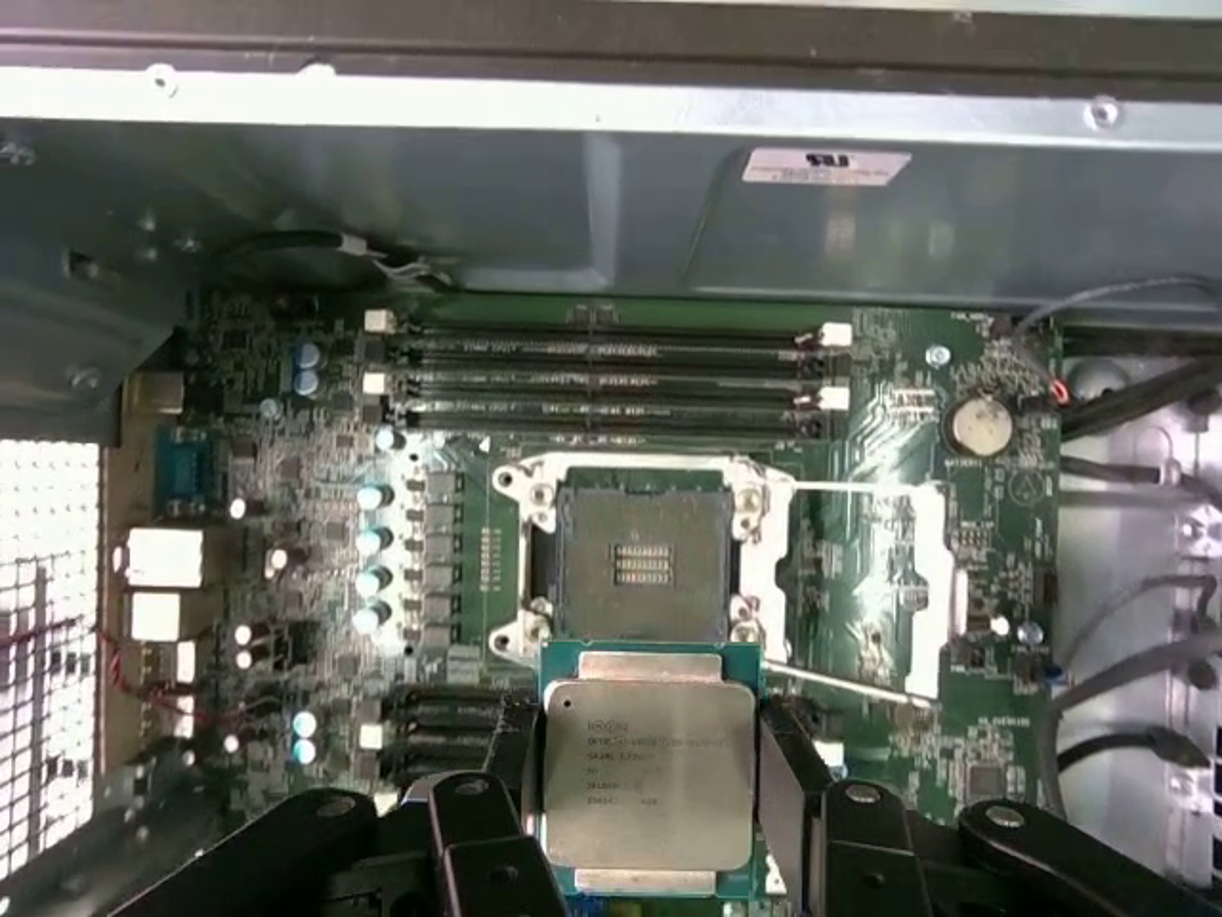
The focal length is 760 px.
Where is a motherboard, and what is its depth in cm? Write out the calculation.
Location: (455, 482)
Edges: (233, 554), (1052, 558)
Apparent span = sqrt((1052 - 233)^2 + (558 - 554)^2) = 819 px
True span ≈ 28.5 cm
Distance from the camera = focal length * true span / apparent span = 760 * 28.5 / 819 = 26.4 cm
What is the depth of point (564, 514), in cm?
25.8
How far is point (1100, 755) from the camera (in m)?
0.275
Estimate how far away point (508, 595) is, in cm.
26.1
